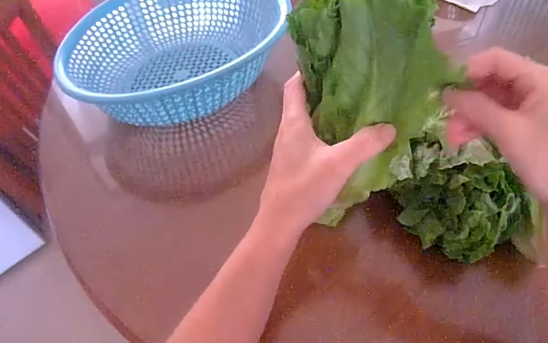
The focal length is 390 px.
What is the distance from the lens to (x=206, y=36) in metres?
0.61

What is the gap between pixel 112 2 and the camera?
22.01 inches

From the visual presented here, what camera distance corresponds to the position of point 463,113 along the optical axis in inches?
9.71

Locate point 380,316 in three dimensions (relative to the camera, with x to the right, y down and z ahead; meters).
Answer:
(0.136, 0.182, 0.459)

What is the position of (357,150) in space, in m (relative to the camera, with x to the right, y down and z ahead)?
(0.060, -0.016, 0.277)

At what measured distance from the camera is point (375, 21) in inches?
9.96

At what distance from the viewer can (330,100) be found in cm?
29.9

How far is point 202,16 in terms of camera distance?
61.6 cm

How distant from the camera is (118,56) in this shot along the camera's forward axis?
1.937 feet

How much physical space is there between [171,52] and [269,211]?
42.1 cm

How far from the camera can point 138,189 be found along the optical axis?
1.778ft

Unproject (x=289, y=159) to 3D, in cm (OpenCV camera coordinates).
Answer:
(1.2, -0.9, 28.9)

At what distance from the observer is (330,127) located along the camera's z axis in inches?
12.09
